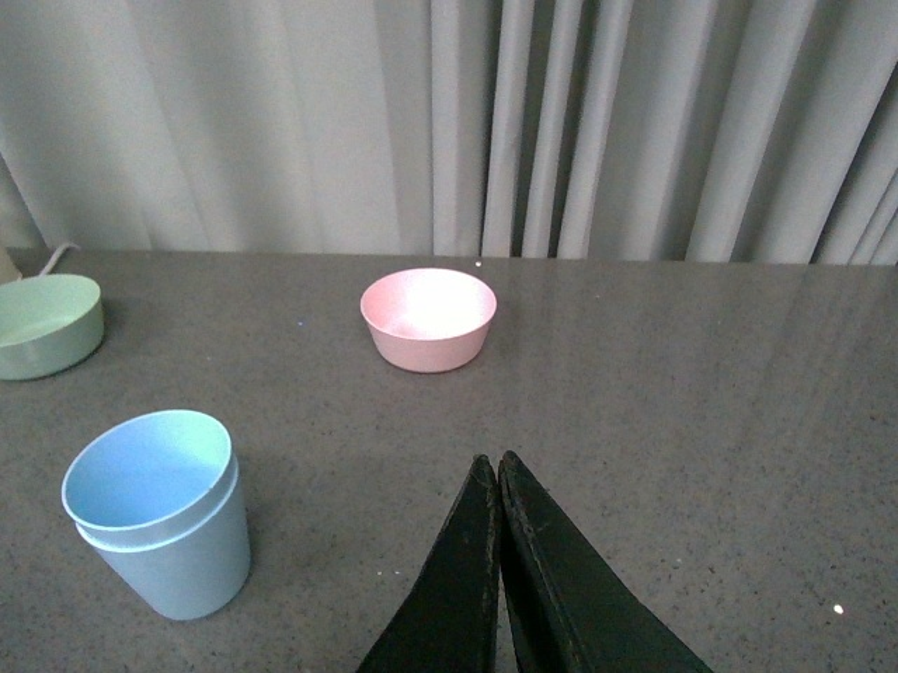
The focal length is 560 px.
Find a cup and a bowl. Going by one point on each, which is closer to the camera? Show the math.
Cup: pixel (150, 491), depth ≈ 31.3 cm
Bowl: pixel (428, 316), depth ≈ 55.2 cm
Comparison: 31.3 < 55.2
Closer: cup
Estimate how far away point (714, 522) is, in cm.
35.9
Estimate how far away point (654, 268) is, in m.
0.666
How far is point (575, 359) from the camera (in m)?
0.507
